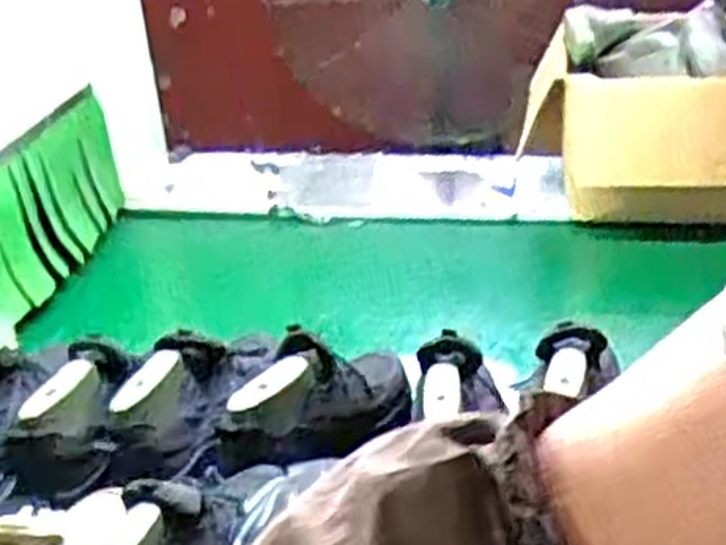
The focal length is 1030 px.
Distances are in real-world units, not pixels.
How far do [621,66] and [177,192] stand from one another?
79.9 cm

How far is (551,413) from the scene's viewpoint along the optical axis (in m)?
0.350

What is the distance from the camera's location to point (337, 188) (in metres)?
1.756

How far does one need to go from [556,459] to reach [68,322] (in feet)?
4.437

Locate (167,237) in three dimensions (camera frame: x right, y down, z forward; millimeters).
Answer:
(-324, -59, 1735)

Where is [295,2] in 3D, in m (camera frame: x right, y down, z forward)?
(-0.109, -0.436, 1.676)

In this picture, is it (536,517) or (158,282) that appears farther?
(158,282)

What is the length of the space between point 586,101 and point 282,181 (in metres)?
0.585

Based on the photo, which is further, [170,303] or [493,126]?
[493,126]

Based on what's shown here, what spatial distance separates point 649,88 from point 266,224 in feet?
2.189

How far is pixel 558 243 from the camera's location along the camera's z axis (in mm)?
1557

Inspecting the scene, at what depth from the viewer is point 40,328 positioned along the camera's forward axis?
1.520 meters

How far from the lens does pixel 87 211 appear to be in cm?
166.6

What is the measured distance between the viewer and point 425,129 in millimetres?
2159

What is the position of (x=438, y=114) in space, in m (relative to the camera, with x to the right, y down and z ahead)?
(0.155, -0.325, 2.115)

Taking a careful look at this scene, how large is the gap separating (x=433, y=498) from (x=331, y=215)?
4.706 feet

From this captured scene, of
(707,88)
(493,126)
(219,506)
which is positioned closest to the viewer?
(219,506)

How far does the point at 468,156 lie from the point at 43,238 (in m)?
0.710

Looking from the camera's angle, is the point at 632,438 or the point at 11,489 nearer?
the point at 632,438

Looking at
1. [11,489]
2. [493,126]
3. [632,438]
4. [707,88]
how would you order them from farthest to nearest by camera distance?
[493,126] → [707,88] → [11,489] → [632,438]

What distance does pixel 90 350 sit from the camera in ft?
3.797

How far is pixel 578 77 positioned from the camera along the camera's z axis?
149.1cm

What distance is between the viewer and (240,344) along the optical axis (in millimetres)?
1183
